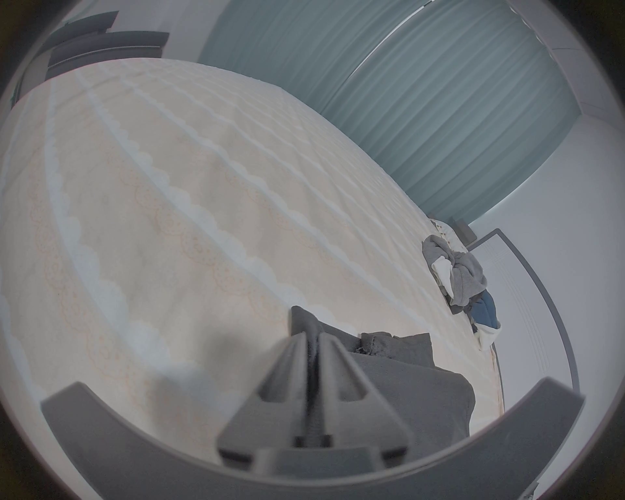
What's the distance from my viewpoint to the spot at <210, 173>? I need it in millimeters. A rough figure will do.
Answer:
Roughly 133 millimetres from the viewpoint.
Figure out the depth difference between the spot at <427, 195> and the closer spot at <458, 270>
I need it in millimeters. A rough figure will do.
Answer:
981 millimetres farther.
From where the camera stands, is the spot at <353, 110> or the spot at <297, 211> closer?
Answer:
The spot at <297, 211> is closest.
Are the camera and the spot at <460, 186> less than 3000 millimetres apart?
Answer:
yes
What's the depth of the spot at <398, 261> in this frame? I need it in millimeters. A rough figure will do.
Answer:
Its depth is about 270 millimetres.
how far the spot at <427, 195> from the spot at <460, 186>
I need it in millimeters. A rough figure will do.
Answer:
I get 328 millimetres.
